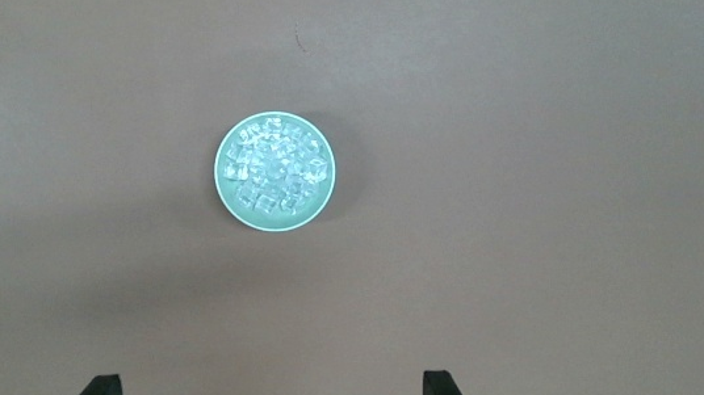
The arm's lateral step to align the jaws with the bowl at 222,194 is 3.2 in left.
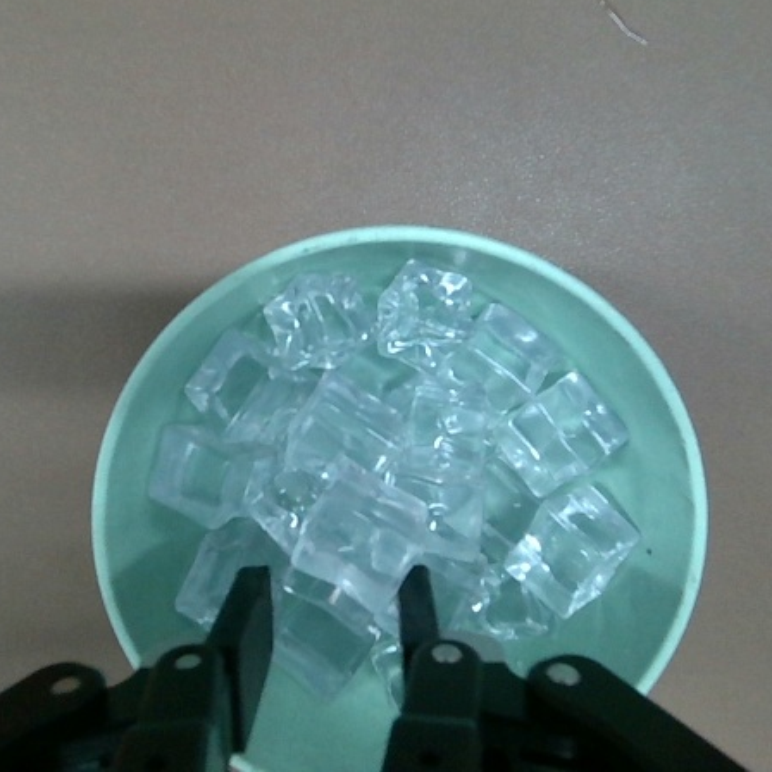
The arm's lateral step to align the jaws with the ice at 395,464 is 0.6 in right.
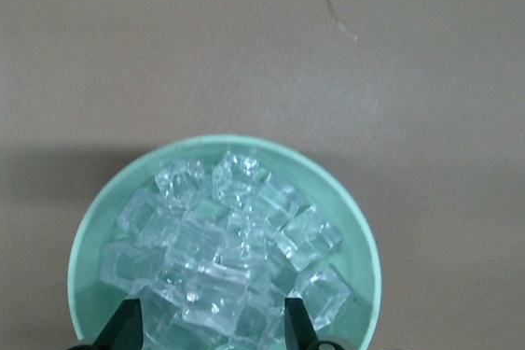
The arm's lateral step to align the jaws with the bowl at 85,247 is 2.2 in left.
